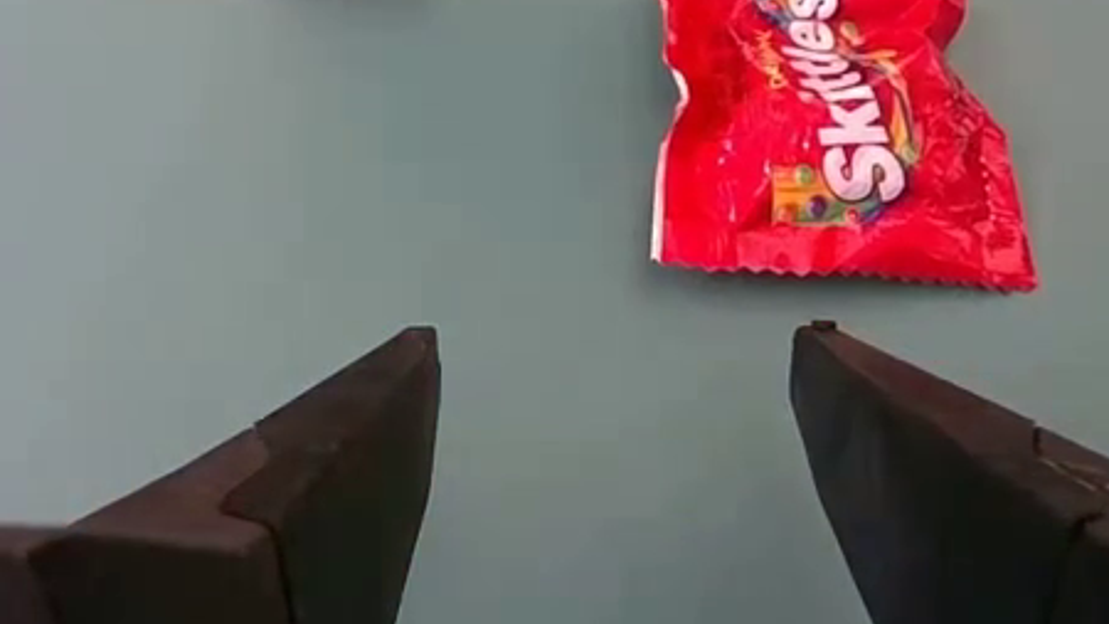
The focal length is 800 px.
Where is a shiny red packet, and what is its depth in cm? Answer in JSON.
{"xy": [831, 173], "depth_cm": 14.4}
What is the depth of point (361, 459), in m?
0.075
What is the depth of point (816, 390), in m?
0.098
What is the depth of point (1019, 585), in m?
0.062
